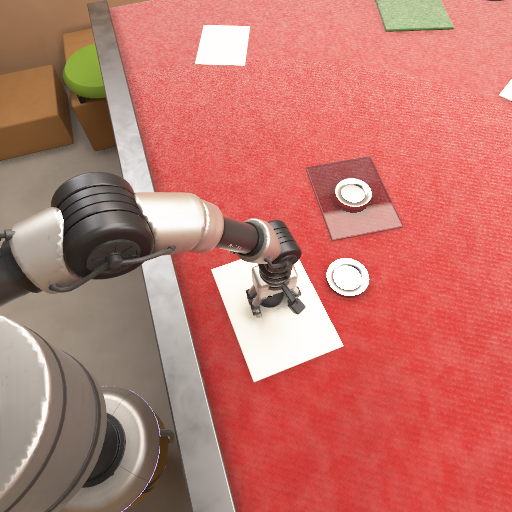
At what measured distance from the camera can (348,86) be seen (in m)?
1.351

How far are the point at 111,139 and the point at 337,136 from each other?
1.467m

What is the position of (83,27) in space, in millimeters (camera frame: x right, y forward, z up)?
(-996, 2295, 1319)

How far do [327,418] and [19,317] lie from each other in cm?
152.2

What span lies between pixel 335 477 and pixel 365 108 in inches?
42.13

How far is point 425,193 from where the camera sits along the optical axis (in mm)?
1121

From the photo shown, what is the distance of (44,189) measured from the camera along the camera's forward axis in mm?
2125

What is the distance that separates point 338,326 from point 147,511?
3.420ft

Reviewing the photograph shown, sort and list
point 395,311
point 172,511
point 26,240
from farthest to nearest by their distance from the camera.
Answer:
point 172,511, point 395,311, point 26,240

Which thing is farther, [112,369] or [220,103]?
[112,369]

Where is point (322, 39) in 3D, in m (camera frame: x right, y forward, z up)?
(0.248, 1.485, 0.808)

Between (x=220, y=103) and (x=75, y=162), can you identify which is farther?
(x=75, y=162)

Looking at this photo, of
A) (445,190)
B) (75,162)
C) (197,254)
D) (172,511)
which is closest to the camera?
(197,254)

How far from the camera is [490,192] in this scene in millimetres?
1119

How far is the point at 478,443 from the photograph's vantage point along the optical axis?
805 millimetres

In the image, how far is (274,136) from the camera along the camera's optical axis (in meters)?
1.240

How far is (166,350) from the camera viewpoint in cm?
87.9

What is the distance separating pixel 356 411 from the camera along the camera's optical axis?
839 mm

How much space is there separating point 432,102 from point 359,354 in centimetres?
90.2

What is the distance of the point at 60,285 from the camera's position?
0.453 meters

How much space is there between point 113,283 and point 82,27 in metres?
1.552

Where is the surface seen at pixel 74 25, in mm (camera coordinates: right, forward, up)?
(-1037, 2272, 1317)

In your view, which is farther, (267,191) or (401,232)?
(267,191)
